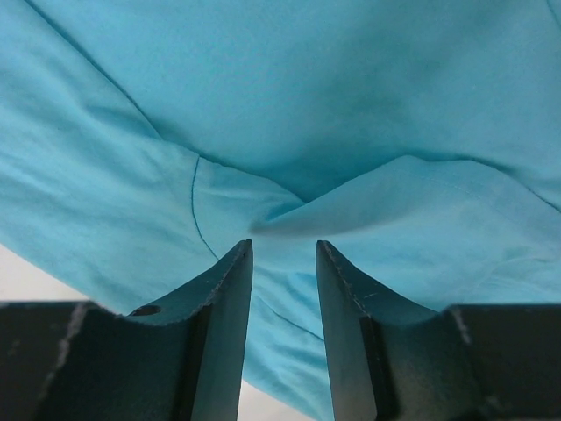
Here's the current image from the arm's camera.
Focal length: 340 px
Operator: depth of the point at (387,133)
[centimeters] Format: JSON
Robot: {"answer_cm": 16.2}
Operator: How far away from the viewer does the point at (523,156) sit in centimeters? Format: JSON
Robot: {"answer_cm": 16.1}
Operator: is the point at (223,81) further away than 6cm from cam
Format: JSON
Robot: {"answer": true}
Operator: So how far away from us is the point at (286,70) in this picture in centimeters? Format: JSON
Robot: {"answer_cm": 15.0}
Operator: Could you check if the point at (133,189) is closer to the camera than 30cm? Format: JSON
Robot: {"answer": true}
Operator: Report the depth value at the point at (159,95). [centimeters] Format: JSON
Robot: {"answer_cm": 15.8}
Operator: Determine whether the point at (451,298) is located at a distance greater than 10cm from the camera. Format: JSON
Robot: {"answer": true}
